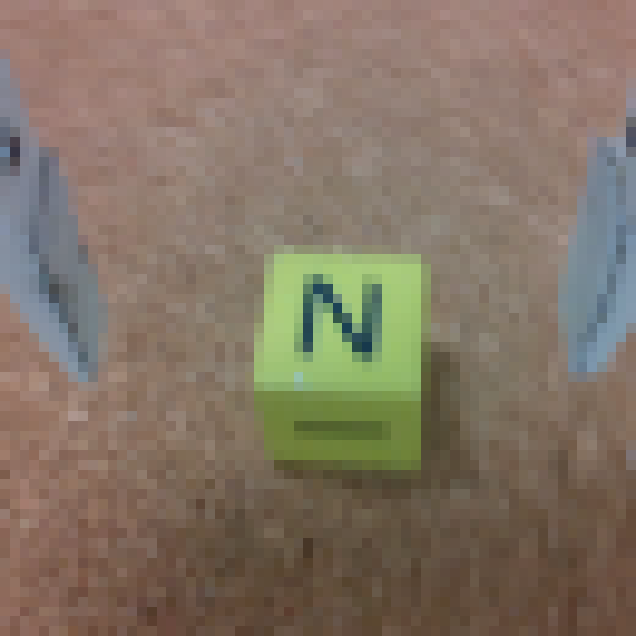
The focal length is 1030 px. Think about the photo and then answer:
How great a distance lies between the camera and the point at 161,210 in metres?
0.280

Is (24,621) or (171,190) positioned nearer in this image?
(24,621)

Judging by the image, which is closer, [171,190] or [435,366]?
[435,366]

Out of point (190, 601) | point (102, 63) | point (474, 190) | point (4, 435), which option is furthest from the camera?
point (102, 63)

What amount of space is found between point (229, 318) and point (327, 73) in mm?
90

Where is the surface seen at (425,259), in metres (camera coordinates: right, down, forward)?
(0.028, -0.015, 0.265)

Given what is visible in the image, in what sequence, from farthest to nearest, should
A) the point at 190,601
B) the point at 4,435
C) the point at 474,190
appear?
the point at 474,190, the point at 4,435, the point at 190,601

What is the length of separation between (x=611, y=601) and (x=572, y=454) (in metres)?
0.034

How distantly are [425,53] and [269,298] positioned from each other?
124 mm

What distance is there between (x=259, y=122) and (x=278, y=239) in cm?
4.4

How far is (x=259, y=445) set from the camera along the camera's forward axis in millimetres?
239

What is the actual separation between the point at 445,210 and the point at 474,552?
9.6cm

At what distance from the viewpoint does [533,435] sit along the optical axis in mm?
236

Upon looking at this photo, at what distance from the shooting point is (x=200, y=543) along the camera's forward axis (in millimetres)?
226

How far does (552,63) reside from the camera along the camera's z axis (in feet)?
0.993

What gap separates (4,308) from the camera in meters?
0.265

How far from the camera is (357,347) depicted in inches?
8.30

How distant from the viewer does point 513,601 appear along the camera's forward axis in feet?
0.705

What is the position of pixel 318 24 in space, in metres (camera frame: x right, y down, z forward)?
(0.000, -0.091, 0.318)

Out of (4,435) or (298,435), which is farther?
(4,435)

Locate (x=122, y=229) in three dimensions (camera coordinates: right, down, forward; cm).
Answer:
(-5.2, -2.4, 27.7)

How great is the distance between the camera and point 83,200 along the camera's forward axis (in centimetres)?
28.4

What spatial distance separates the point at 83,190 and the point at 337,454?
0.110 meters
